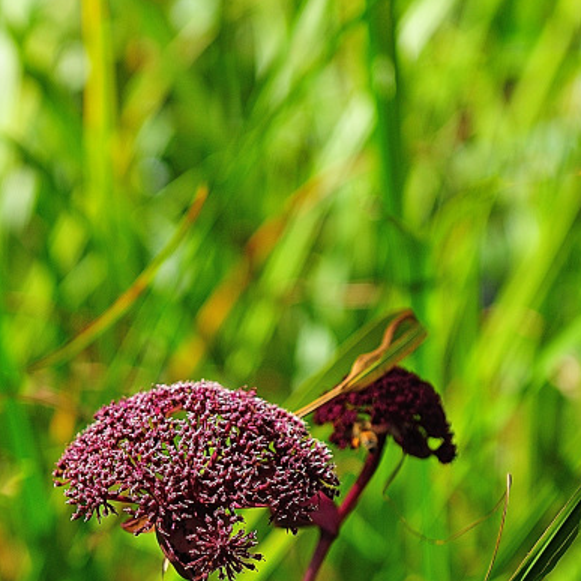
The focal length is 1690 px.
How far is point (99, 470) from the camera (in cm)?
53.2
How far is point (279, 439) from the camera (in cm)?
53.6
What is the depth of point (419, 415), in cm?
59.2
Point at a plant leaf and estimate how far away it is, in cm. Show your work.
Position in the image: (364, 359)
Endpoints: (293, 407), (418, 320)
Apparent size = √((418 - 293)² + (407 - 320)²) = 152 px
Physical size ≈ 5.6 cm
Distance from the camera = focal length × physical size / apparent size = 1690 × 5.6 / 152 = 62.3 cm
